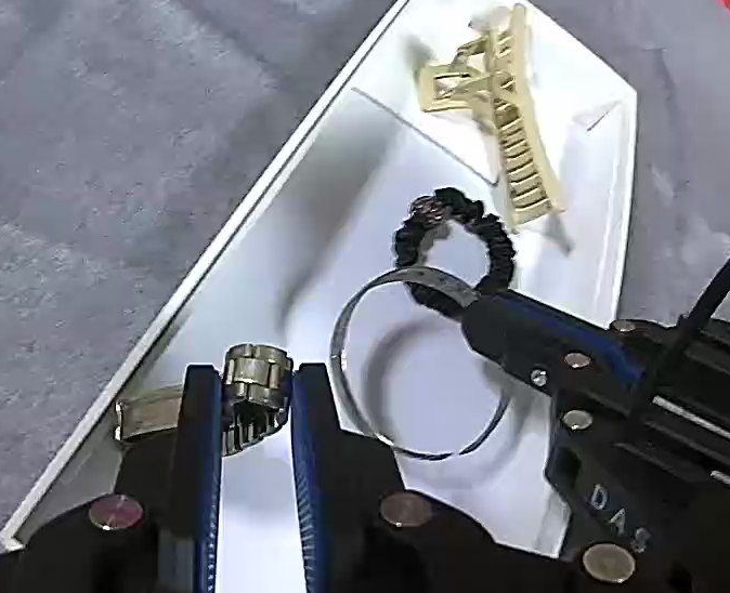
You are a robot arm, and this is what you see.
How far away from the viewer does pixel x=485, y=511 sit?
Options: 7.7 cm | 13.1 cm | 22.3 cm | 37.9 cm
22.3 cm
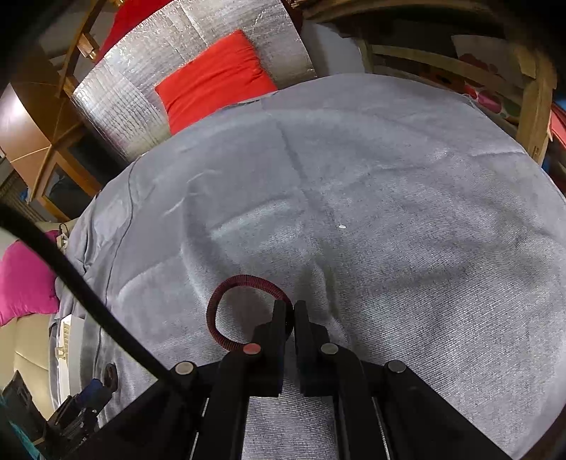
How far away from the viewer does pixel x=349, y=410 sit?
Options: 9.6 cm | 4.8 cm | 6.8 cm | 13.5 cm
4.8 cm
